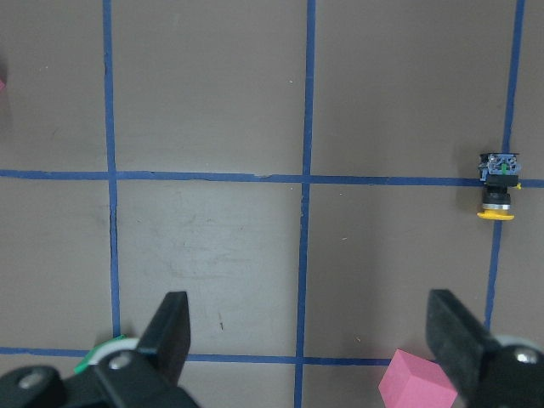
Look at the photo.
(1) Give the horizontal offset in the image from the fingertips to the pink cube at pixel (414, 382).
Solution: My estimate is 13.6 centimetres right.
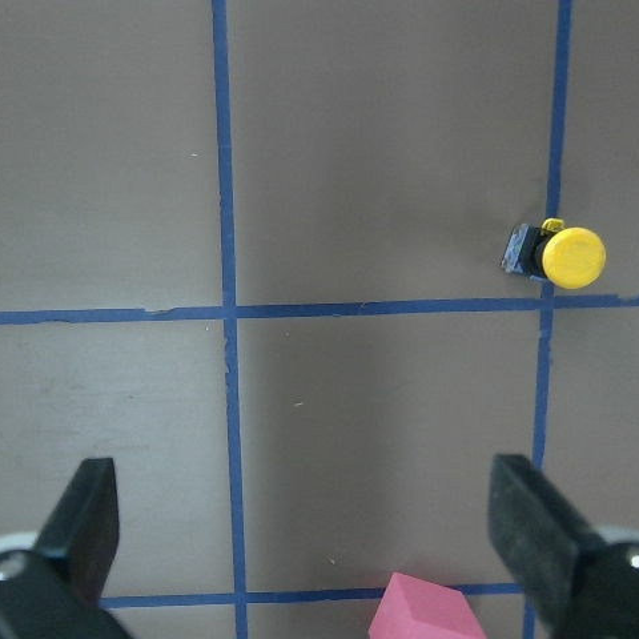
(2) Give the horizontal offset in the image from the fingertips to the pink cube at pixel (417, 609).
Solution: My estimate is 9.9 centimetres right.
